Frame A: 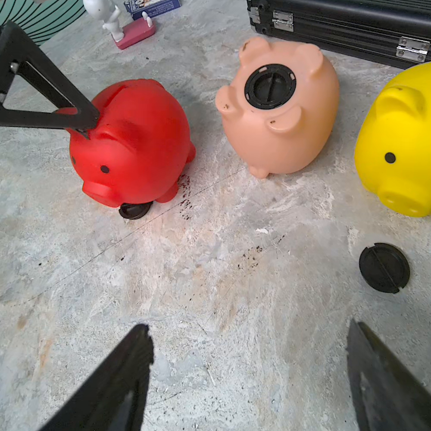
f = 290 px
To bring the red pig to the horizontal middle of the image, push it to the right.
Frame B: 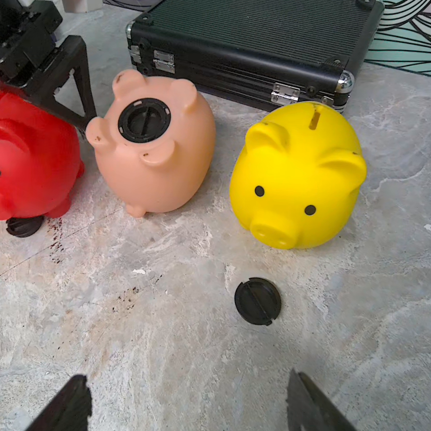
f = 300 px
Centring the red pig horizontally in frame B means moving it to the right.
